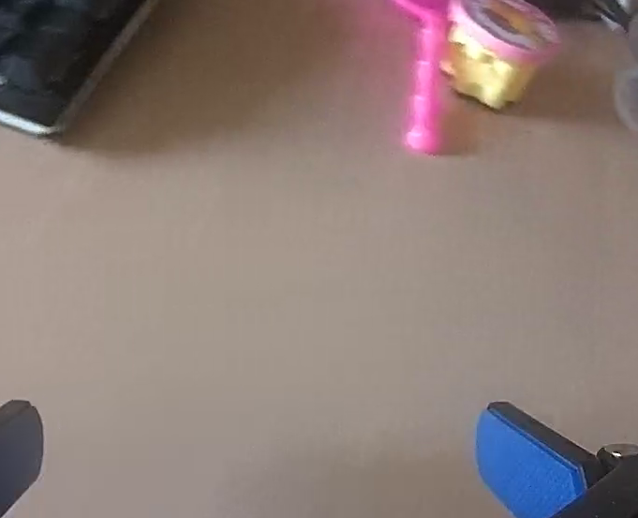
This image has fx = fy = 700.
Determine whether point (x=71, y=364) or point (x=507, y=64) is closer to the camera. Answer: point (x=71, y=364)
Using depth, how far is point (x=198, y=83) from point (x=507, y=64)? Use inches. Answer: 5.5
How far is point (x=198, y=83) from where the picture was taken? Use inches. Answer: 11.1
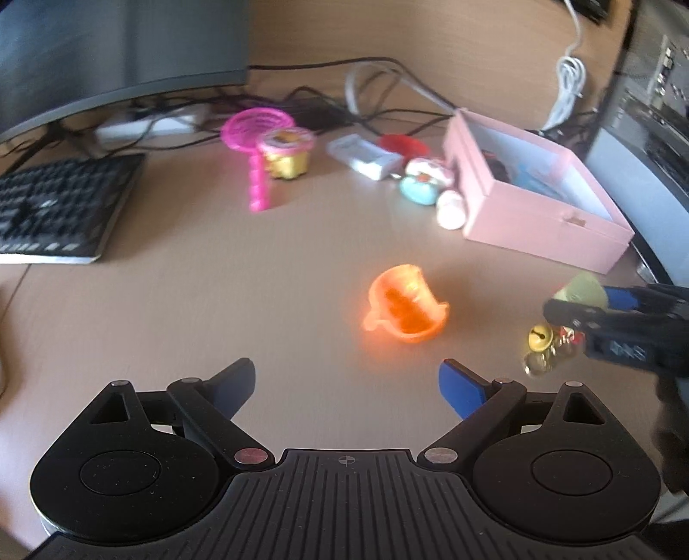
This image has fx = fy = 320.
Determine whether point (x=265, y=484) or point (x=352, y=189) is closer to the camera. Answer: point (x=265, y=484)
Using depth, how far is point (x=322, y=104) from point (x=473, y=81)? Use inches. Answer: 9.6
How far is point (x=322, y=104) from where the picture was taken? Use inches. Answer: 14.6
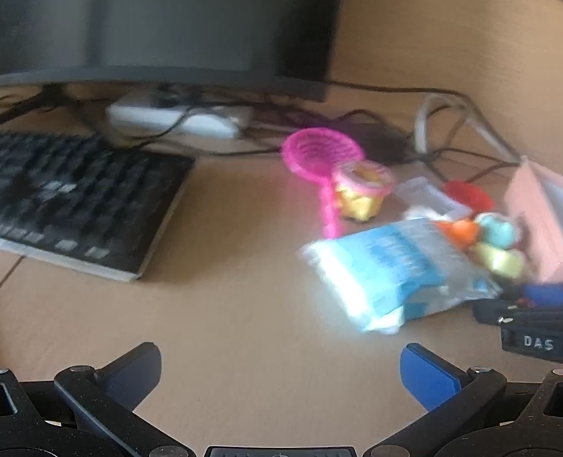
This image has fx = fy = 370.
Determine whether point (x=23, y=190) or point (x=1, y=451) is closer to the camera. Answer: point (x=1, y=451)
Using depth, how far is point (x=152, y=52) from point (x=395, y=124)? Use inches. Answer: 12.5
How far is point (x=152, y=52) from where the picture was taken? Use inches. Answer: 12.7
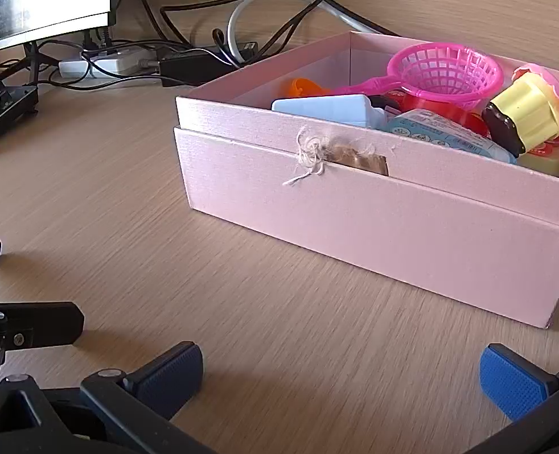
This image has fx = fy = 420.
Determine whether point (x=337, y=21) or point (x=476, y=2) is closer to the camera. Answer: point (x=476, y=2)
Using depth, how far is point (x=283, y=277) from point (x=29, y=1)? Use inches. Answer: 22.0
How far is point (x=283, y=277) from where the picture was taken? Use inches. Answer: 7.5
